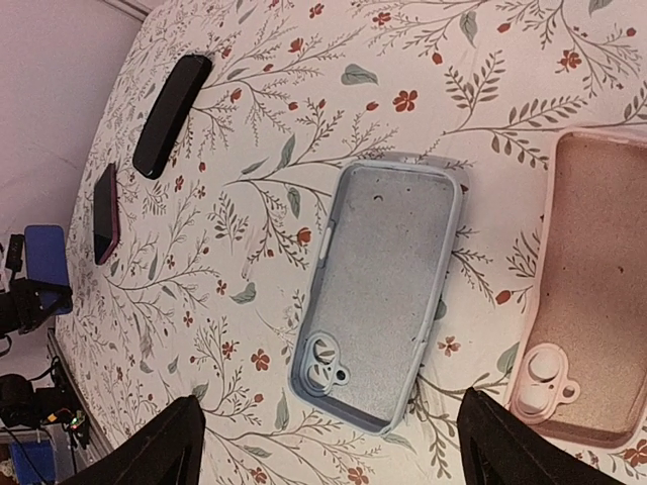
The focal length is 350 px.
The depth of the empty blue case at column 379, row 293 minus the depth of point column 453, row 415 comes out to 3.5 cm.
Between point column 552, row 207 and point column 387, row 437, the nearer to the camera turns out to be point column 552, row 207.
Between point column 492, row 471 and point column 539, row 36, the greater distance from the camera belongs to point column 539, row 36.
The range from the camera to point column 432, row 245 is 17.8 cm.
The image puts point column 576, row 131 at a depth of 13.5 cm.
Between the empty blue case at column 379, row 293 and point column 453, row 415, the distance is 8.0 cm.
